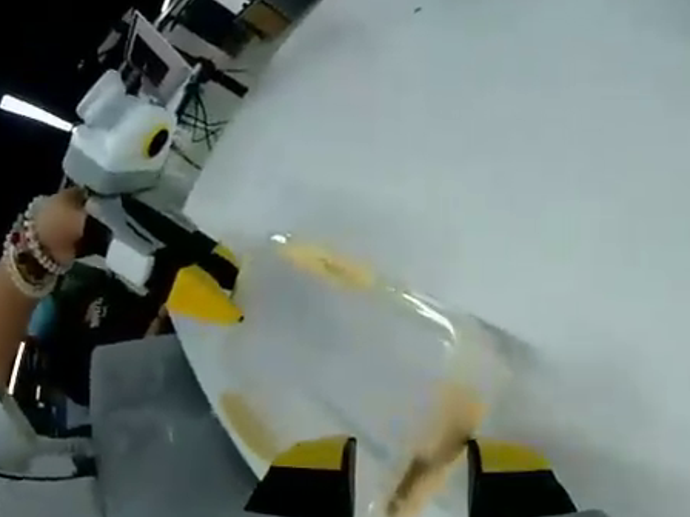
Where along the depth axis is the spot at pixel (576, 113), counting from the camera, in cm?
Somewhere near 16.8 centimeters.
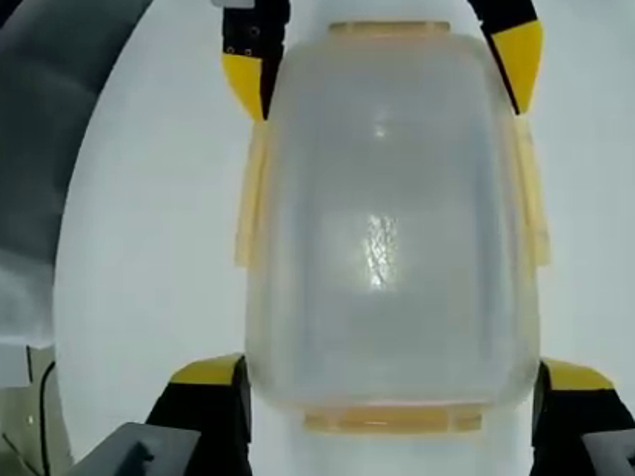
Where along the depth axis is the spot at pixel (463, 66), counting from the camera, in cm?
Somewhere near 14.3 centimeters.
